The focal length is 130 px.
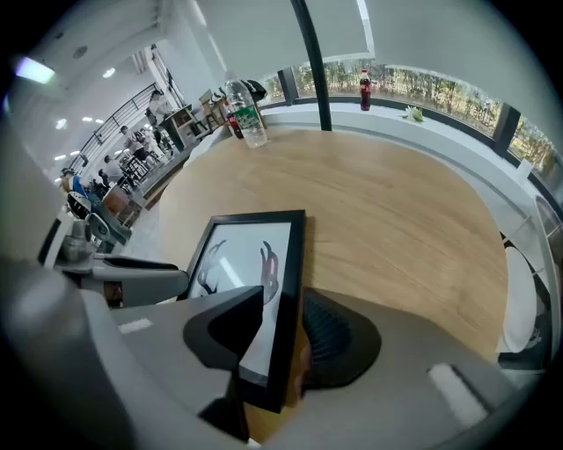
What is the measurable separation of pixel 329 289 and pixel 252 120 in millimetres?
407

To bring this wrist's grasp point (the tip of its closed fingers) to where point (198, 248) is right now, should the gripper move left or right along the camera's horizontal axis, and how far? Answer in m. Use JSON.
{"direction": "left", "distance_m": 0.119}

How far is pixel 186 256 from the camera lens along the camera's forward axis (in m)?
0.191

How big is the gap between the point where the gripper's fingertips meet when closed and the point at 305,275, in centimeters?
3.6

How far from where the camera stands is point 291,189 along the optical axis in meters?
0.209

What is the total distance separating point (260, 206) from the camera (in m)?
0.205

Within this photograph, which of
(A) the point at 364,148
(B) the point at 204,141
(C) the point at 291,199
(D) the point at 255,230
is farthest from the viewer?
(B) the point at 204,141

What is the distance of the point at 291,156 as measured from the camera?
0.275 meters

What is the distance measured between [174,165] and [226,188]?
264.4 centimetres

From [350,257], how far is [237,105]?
0.406 metres

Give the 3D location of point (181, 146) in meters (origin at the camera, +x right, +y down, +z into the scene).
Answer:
(-2.306, -1.703, 2.286)

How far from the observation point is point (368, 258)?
118mm

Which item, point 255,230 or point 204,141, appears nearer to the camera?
point 255,230

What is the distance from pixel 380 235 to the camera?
0.418 ft

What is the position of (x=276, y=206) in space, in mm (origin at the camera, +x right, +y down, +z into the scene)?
(-11, -22, 195)

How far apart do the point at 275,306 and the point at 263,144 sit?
0.406 meters

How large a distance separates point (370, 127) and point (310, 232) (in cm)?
80.8

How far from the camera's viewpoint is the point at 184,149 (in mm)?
2251

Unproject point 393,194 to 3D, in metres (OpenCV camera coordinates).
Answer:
(0.152, -0.038, 0.150)

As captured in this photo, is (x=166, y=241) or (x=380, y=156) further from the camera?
(x=166, y=241)

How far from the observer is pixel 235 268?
134mm

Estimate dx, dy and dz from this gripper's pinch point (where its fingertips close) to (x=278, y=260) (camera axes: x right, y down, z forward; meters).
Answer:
(0.001, -0.012, 0.029)

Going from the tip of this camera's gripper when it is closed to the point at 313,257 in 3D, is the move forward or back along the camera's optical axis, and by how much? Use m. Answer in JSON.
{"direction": "forward", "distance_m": 0.030}

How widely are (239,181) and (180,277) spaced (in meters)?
0.215

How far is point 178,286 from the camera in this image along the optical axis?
0.373 ft

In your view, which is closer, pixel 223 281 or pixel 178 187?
pixel 223 281

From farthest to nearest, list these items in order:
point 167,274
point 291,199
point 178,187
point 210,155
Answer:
point 210,155 → point 178,187 → point 291,199 → point 167,274
